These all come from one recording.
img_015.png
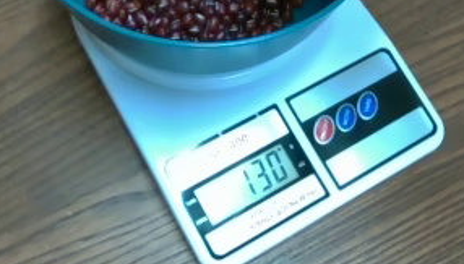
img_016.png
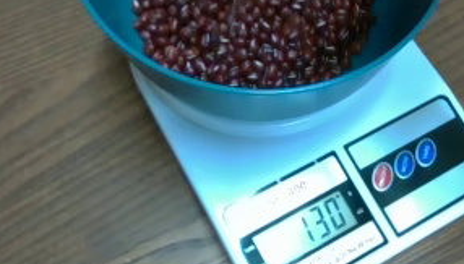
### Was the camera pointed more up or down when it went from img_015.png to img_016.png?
up

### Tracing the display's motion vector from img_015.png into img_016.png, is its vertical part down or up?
down

